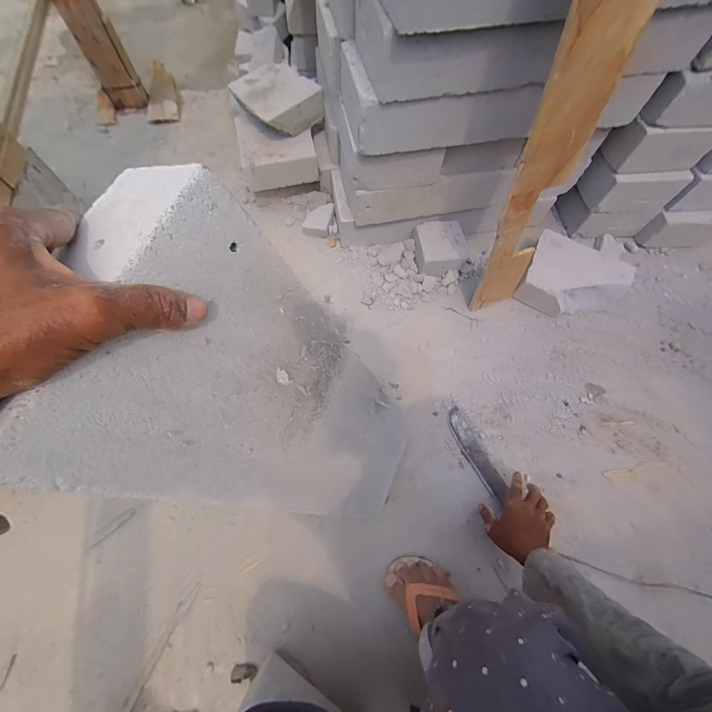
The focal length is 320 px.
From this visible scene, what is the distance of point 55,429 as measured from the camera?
0.159 metres

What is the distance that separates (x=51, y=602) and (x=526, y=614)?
829 mm

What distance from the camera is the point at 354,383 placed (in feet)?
1.413

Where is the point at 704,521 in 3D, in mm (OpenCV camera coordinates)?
(741, 353, 691)

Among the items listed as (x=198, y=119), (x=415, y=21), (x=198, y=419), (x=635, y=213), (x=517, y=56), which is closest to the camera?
(x=198, y=419)

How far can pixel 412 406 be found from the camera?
766mm

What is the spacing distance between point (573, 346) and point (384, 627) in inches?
30.65

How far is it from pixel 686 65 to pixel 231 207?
943 mm

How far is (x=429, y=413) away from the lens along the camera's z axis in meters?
0.761

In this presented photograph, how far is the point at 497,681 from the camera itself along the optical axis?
0.207 metres

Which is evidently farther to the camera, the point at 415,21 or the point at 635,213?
the point at 635,213

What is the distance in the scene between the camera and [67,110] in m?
1.203

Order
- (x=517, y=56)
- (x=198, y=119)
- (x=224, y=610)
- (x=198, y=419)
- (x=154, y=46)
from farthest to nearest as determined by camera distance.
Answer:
(x=154, y=46), (x=198, y=119), (x=224, y=610), (x=517, y=56), (x=198, y=419)

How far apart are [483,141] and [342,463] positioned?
0.712 m

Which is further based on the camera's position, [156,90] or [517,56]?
[156,90]

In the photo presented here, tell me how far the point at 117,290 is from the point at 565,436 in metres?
0.870

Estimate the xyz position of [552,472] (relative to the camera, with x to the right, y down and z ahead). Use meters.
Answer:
(0.434, 0.257, 0.717)

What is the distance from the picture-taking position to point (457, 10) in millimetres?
455

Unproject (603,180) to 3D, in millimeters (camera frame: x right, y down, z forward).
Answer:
(637, -452, 836)

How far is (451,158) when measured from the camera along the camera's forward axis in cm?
72.1

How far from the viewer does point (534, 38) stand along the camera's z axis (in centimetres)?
50.7

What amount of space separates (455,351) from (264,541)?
0.604m

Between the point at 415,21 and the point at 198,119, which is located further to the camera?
the point at 198,119
